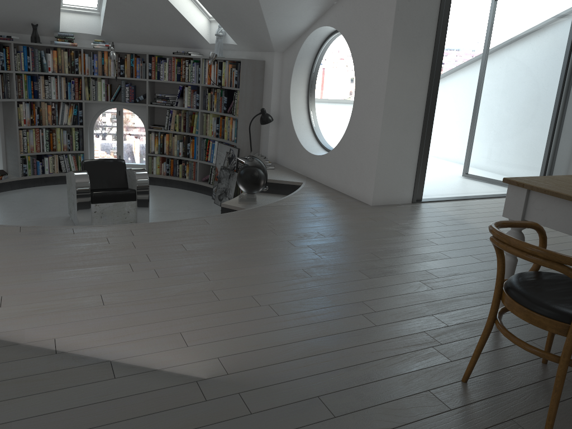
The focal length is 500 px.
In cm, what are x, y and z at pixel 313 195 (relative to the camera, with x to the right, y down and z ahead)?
(29, -5, 523)

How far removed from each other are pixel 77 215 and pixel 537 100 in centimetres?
2485

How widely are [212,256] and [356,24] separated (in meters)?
3.03

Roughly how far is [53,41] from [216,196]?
3369 millimetres

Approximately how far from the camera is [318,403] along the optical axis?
1931 millimetres

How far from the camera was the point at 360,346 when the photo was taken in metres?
2.36

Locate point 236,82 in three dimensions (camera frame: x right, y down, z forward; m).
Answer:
(-0.68, -1.62, 6.83)

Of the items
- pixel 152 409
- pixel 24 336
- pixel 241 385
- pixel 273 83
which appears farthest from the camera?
pixel 273 83

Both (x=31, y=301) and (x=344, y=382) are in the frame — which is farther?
(x=31, y=301)

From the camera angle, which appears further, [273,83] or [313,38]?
[273,83]

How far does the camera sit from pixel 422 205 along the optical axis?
16.9 ft

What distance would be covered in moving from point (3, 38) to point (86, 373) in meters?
6.21

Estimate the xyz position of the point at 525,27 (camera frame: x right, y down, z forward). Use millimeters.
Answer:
(16552, -11904, 34159)

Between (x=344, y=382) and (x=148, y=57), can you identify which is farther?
(x=148, y=57)

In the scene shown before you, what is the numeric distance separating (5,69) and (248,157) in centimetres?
395

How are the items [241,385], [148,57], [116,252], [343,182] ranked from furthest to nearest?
1. [148,57]
2. [343,182]
3. [116,252]
4. [241,385]

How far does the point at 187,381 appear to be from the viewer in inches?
79.0

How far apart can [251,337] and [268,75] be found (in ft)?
16.1

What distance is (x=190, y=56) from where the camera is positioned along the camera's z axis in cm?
733

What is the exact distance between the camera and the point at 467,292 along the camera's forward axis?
3.07 meters

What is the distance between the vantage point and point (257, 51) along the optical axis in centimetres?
689

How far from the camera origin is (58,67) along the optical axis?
7203 millimetres

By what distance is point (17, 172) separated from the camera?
713 cm
